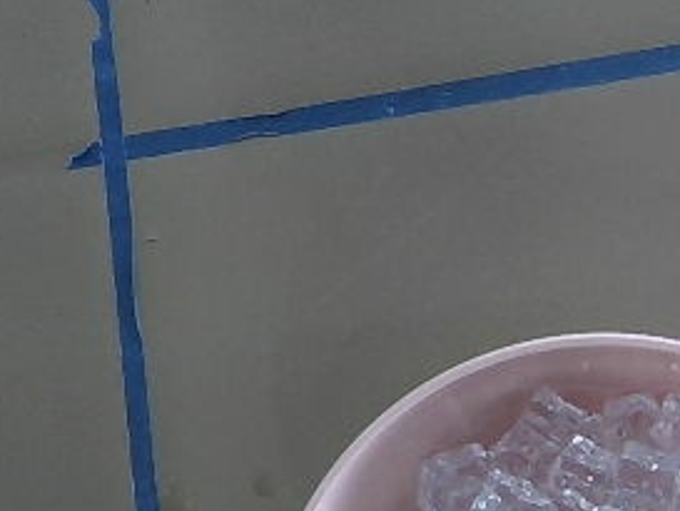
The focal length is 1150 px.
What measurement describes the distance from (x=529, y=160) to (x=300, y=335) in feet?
0.36

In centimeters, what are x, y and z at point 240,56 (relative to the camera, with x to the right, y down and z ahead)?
(-3.9, -7.9, 45.7)

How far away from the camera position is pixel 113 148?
46.9 cm

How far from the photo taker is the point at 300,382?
447 millimetres

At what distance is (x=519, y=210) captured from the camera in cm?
42.8

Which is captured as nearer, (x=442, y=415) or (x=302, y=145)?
(x=442, y=415)

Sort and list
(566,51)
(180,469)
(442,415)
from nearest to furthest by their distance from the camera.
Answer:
1. (442,415)
2. (566,51)
3. (180,469)

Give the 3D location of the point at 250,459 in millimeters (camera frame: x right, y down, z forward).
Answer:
(-34, 78, 451)

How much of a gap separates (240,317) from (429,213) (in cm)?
8.5

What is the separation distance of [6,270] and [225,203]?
0.314 feet

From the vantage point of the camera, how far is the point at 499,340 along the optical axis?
1.408 feet

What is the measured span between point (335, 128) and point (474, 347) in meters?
0.10

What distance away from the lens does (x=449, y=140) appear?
17.14 inches

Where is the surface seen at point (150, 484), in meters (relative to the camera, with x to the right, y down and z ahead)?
(-0.073, 0.089, 0.461)

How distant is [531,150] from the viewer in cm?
42.7

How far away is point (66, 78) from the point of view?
1.560 feet

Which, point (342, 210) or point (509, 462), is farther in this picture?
point (342, 210)

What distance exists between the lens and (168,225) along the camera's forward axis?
463mm

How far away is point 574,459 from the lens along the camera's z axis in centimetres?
37.8

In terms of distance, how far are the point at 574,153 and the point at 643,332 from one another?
0.07 metres

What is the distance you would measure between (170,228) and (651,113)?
0.629ft

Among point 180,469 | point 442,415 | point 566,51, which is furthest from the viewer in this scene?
point 180,469

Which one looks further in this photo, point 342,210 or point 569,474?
point 342,210
